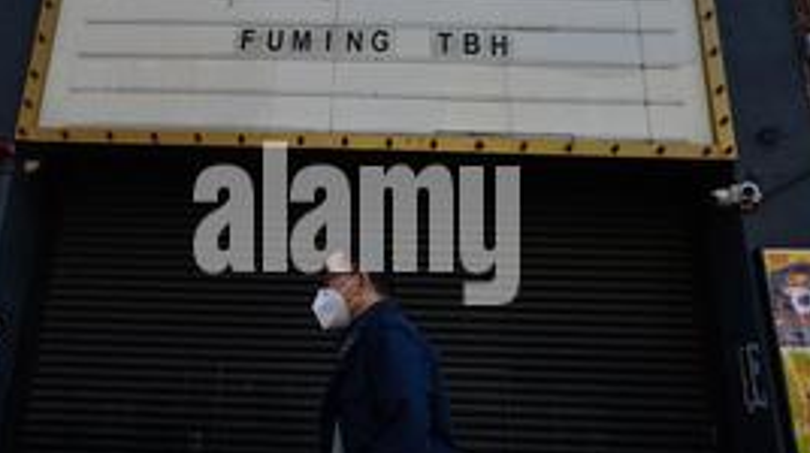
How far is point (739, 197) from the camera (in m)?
5.742
